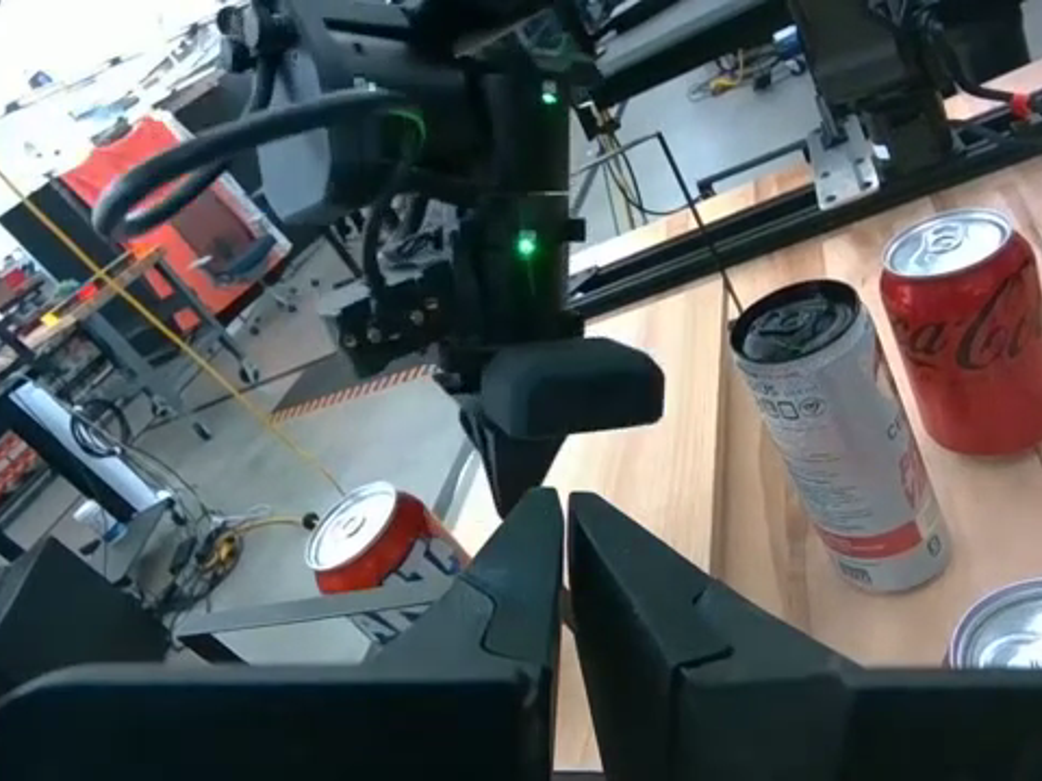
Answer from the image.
Tell me the width of the slim white can @ (x=832, y=434) in the real world. Use mm.
Answer:
53
What depth does the camera see the red cola can @ (x=973, y=328) at in mm?
Answer:
328
please estimate depth for the slim white can @ (x=832, y=434)
Use mm.
Answer:
298
